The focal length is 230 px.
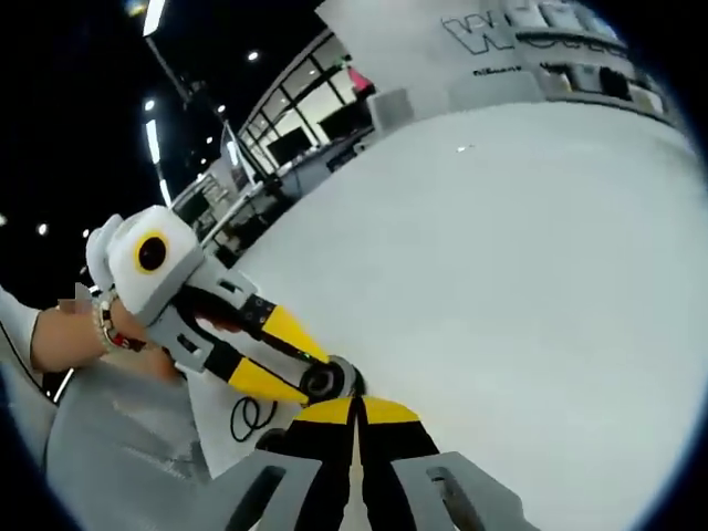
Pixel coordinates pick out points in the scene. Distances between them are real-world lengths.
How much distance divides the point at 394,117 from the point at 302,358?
1719 mm

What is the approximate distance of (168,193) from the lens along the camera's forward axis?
3.427 metres

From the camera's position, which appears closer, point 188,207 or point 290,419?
point 290,419

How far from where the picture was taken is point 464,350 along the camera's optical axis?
12.2 cm

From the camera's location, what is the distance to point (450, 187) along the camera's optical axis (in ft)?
0.868

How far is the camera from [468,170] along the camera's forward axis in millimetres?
277

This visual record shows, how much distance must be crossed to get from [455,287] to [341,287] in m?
0.112

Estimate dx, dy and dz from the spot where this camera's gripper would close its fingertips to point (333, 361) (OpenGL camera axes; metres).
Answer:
(-0.019, 0.012, -0.014)

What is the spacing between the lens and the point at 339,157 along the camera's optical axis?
1909 millimetres

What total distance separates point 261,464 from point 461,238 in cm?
20.7

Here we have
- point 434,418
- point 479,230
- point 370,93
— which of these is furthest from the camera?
point 370,93

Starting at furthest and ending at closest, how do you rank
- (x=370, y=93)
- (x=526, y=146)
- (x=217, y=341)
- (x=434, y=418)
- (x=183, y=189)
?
(x=183, y=189) > (x=370, y=93) > (x=526, y=146) > (x=217, y=341) > (x=434, y=418)

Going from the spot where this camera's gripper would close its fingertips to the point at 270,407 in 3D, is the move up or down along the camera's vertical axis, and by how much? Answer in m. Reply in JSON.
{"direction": "down", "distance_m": 0.041}

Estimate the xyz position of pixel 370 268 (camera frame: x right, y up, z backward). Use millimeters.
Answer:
(13, 13, -227)

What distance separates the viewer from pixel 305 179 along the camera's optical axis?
1.967 m

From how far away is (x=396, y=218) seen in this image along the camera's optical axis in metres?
0.273

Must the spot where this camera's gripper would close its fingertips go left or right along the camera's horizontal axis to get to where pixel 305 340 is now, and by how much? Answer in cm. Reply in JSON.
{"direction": "left", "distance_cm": 3.6}

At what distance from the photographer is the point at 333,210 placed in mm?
416

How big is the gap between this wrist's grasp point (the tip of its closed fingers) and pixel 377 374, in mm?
18

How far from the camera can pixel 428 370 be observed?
0.125 meters

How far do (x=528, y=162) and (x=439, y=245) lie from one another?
8.01 inches

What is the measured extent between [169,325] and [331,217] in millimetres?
322

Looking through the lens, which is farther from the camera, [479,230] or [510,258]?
[479,230]

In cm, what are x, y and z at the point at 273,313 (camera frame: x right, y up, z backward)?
(-5.3, -2.0, -14.1)

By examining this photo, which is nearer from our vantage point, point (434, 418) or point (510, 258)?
point (434, 418)

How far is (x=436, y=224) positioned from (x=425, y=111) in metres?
1.770

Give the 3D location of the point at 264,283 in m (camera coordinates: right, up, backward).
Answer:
(-0.141, -0.004, -0.340)
